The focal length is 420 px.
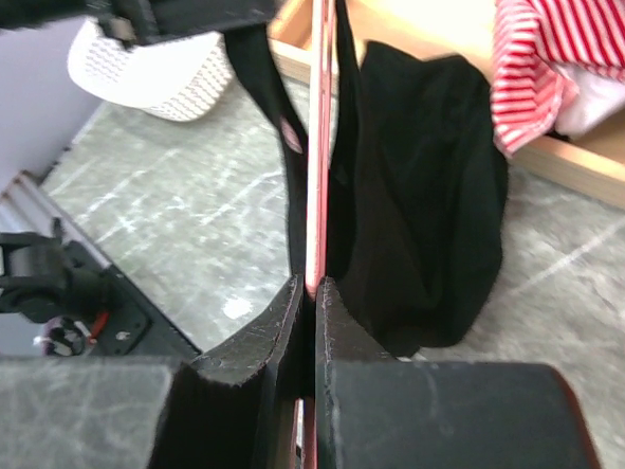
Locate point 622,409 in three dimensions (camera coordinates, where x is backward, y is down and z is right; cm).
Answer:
(-34.8, 15.2, 27.0)

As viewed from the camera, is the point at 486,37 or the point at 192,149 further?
the point at 192,149

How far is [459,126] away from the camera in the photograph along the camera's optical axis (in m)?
0.41

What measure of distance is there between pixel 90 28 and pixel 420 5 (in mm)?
479

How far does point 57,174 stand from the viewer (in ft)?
2.23

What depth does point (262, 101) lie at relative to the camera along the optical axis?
0.27 metres

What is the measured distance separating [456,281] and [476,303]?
27mm

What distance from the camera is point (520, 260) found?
1.348ft

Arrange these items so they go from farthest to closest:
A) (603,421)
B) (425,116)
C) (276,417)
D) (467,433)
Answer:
1. (425,116)
2. (603,421)
3. (276,417)
4. (467,433)

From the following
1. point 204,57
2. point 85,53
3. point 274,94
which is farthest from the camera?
point 85,53

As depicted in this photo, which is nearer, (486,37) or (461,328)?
(461,328)

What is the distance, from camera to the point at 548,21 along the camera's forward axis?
352 millimetres

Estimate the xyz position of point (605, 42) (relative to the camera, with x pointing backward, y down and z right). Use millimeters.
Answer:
(-341, -163, 249)

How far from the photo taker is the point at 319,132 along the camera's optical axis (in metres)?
0.14

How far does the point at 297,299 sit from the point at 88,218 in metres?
0.61

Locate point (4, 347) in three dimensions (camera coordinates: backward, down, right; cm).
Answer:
(-59.9, 16.1, -43.7)

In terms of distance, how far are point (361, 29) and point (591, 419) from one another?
51.8 cm

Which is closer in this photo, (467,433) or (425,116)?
(467,433)

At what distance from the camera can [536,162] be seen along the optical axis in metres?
0.41

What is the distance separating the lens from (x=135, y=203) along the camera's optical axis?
60.3cm

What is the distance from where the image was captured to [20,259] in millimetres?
439

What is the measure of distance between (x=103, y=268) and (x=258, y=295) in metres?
0.24
